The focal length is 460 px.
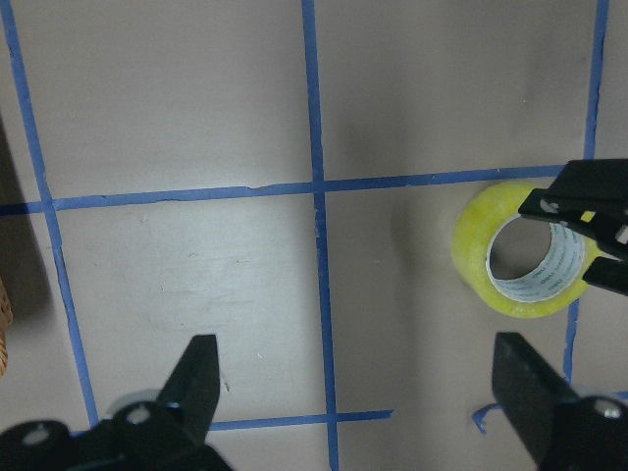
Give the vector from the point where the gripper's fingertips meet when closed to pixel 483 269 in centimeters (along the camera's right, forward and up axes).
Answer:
(12.2, 22.1, 0.9)

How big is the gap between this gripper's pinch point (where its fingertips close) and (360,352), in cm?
30.3

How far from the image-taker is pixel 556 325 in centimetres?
45.1

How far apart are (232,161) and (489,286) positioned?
0.243m

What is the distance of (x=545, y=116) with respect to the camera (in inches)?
15.53

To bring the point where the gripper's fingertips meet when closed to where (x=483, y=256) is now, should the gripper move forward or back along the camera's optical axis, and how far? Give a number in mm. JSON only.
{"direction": "forward", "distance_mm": 218}

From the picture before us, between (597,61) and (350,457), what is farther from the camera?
(350,457)

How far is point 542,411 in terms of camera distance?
112mm

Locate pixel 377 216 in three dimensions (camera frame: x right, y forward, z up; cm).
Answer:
(5.0, 41.4, 1.6)

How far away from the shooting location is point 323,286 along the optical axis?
430mm

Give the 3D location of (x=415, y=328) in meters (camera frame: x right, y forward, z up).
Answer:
(0.091, 0.445, -0.092)

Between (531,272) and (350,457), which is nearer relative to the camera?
(531,272)

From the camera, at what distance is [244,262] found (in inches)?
16.61

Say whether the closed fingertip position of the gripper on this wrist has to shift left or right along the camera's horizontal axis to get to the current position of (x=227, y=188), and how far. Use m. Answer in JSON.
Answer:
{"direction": "left", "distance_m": 0.095}

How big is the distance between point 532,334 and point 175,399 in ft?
1.396

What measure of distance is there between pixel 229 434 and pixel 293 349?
0.118 m

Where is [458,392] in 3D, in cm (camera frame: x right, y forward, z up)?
(13.9, 46.6, -16.1)

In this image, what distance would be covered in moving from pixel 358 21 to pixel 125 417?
1.156ft

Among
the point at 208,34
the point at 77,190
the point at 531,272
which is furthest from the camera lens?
the point at 531,272

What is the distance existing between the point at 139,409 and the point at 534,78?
0.398m

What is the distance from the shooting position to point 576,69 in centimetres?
38.4

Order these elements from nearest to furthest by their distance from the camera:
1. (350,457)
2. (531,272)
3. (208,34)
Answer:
(208,34) → (531,272) → (350,457)

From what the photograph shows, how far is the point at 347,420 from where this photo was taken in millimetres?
470

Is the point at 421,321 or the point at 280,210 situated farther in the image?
the point at 421,321

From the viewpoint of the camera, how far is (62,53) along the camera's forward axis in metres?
0.370

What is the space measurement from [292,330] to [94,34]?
0.305m

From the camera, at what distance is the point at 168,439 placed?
0.090 metres
